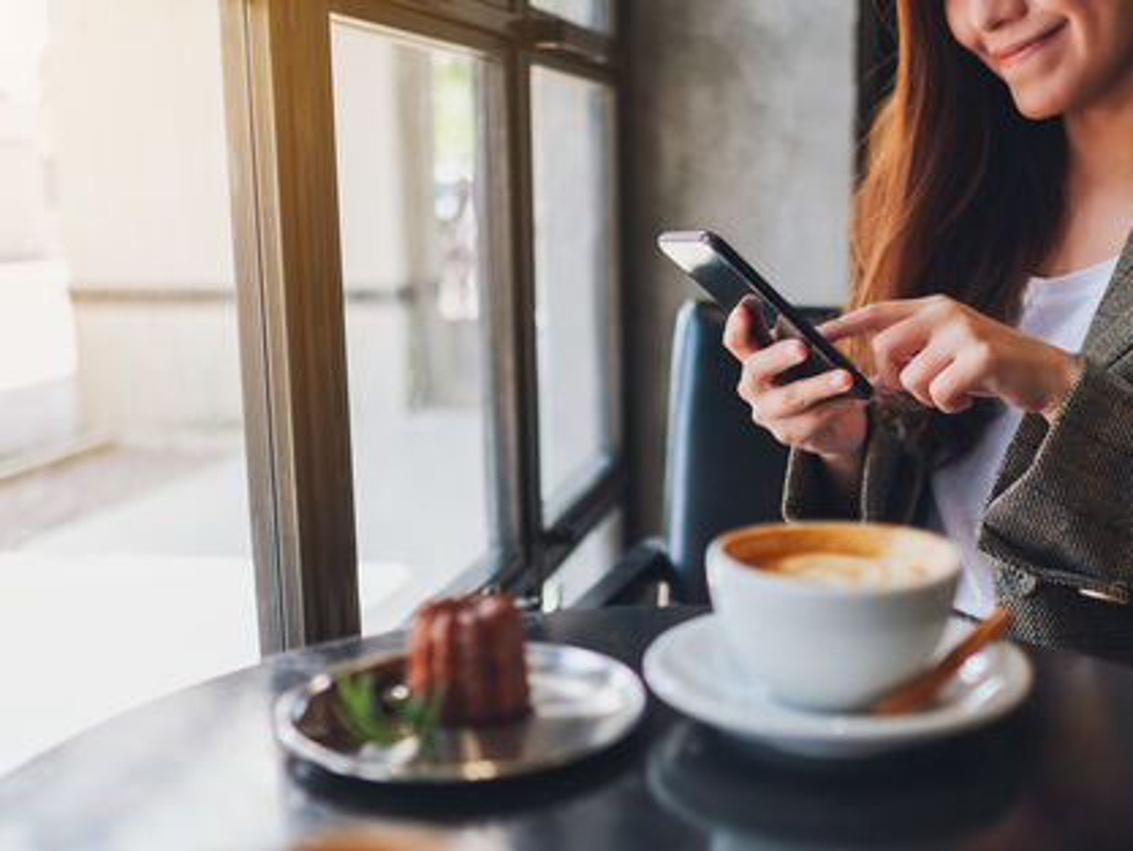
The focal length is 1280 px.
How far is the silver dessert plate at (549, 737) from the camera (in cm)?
58.9
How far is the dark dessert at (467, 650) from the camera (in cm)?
59.2
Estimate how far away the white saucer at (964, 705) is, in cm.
57.1
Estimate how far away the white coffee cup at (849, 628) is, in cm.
54.3
